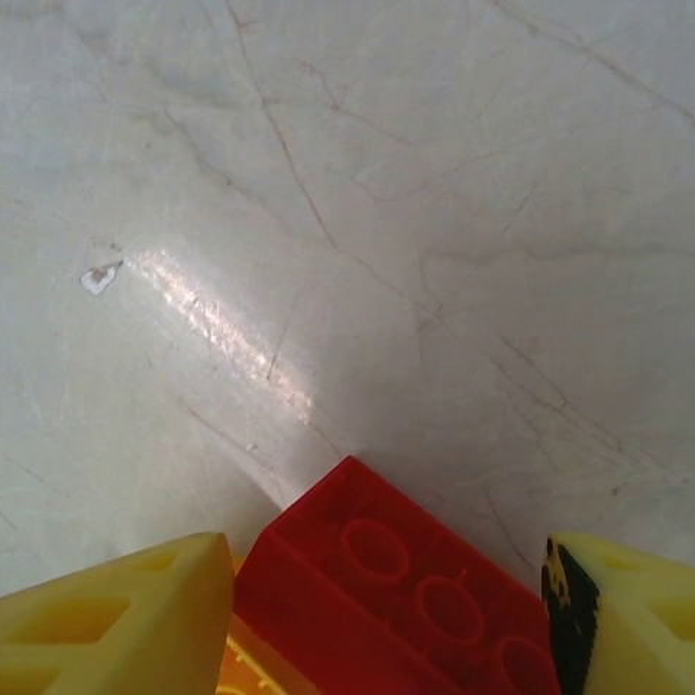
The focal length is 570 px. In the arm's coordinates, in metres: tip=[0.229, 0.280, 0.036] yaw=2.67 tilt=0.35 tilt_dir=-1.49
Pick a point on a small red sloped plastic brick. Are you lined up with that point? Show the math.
Small red sloped plastic brick: at (367, 594)
Spot straight below the gripper: (398, 530)
Gap right in the image: about -0.004 m
Gap up in the image: about -0.006 m
Image right, in the arm's axes = (cos(yaw), sin(yaw)) = (cos(2.67), sin(2.67)) = (-0.891, 0.454)
Image up, in the arm's axes = (-sin(yaw), cos(yaw)) = (-0.454, -0.891)
Move = gap right * image right + gap up * image up = -0.004 * (-0.891, 0.454) + (-0.006) * (-0.454, -0.891) = (0.006, 0.004) m
Target = tip + move = (0.229, 0.280) + (0.006, 0.004) = (0.235, 0.284) m
Length of the move = sqrt(0.006^2 + 0.004^2) = 0.007 m
Lined up (within 0.02 m)? 0.007 < 0.02, so yes
